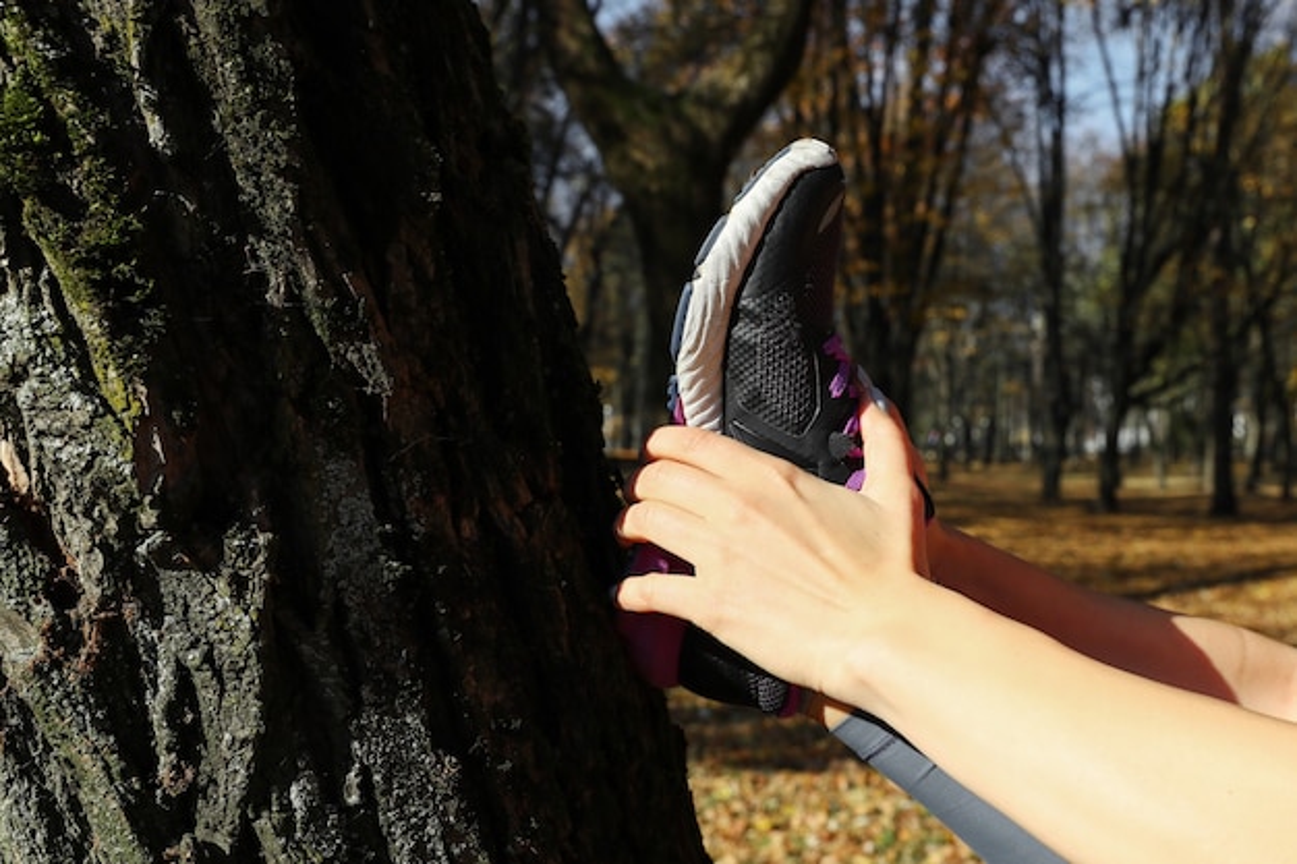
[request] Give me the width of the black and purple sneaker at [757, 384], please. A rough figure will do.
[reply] approximately 8cm
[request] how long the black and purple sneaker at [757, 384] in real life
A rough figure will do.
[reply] approximately 25cm
